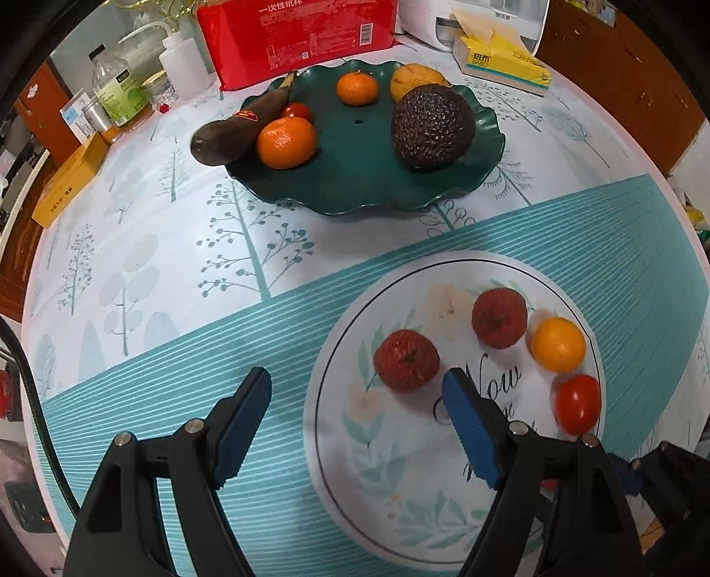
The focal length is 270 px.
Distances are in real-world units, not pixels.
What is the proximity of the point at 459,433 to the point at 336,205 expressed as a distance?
0.138 m

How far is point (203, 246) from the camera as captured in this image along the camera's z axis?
176mm

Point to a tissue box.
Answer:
(501, 58)

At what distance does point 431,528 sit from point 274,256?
0.191 meters

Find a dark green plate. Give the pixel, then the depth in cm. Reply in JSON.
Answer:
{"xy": [355, 177], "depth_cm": 18.2}

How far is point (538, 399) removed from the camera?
129 millimetres

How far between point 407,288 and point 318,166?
11.5 cm

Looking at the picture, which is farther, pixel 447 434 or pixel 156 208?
pixel 156 208

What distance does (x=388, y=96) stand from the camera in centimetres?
21.6

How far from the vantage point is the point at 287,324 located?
0.153 meters

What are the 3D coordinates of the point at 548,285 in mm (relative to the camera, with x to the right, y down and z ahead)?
(133, -11, 152)

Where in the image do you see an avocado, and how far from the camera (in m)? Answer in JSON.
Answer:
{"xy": [432, 126], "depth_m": 0.141}

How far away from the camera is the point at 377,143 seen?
19.3cm

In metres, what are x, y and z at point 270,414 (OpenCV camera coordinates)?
(-0.045, 0.062, 0.136)

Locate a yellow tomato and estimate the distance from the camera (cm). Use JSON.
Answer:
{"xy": [558, 344], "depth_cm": 11.5}

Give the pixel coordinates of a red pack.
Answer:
(297, 35)

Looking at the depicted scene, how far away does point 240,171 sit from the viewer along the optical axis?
0.539 ft

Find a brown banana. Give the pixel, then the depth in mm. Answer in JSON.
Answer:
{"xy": [234, 131], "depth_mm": 138}

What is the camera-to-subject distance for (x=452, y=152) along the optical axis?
0.152 meters

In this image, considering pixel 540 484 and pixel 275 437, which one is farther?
pixel 275 437

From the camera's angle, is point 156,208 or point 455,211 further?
point 156,208

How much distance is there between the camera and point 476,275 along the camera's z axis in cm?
15.7

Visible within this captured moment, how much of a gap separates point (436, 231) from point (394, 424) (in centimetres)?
12.1
